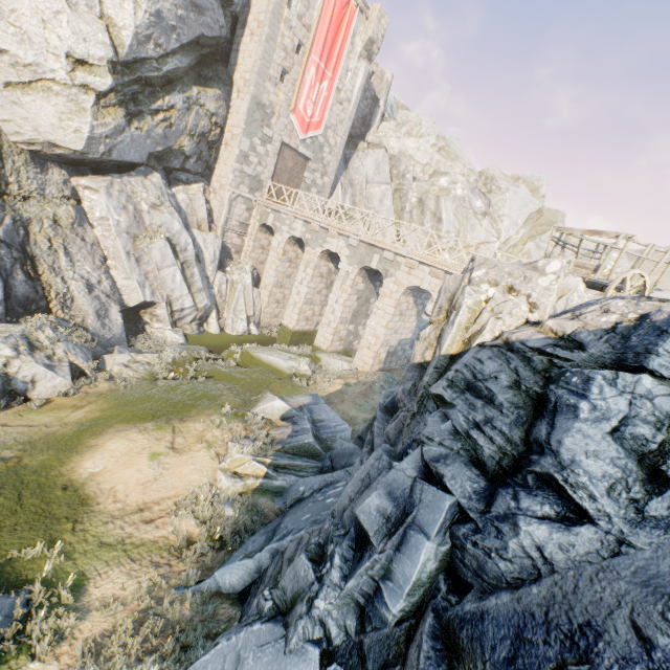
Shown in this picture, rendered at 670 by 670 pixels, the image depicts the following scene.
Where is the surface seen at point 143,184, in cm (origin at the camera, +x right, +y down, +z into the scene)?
(-987, -776, 1731)

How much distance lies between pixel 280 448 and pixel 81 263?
12514 millimetres

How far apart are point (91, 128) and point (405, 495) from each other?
18.6 m

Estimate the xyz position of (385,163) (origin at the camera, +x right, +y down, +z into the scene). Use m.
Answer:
(4.76, -16.06, 31.44)

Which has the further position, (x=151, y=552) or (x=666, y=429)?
(x=151, y=552)

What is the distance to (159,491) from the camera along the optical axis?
834 centimetres

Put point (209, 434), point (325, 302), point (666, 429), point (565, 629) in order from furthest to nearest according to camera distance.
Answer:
1. point (325, 302)
2. point (209, 434)
3. point (666, 429)
4. point (565, 629)

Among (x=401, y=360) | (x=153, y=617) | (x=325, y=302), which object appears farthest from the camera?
(x=325, y=302)

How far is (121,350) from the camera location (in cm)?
1471

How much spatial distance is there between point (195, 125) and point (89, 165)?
20.5 ft

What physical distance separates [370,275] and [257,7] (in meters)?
16.6

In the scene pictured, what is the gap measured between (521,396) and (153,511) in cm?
827

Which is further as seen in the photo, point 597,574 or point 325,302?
point 325,302

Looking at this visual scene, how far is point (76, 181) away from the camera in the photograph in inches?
606

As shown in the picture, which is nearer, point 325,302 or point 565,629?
point 565,629

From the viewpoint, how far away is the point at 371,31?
2327 centimetres

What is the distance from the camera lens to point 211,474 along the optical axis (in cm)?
902

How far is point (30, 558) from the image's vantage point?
6473 millimetres

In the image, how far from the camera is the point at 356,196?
3036 cm

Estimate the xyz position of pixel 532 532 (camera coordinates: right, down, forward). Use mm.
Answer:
(1893, 1893, 3213)

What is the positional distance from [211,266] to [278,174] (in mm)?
8522

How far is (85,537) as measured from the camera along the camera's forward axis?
7.07 metres

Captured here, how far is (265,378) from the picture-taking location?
14.7 meters
